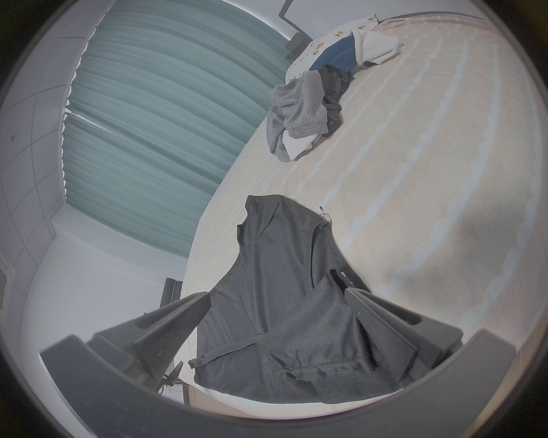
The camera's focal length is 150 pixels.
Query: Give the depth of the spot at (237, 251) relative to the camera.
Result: 42.1 cm.
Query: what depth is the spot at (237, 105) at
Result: 117.2 cm.
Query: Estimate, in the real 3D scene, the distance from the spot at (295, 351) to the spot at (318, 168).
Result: 30.3 cm.
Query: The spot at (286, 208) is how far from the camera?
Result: 29.5 cm.
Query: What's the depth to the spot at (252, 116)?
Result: 126.7 cm.
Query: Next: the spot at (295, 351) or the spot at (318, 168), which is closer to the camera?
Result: The spot at (295, 351).
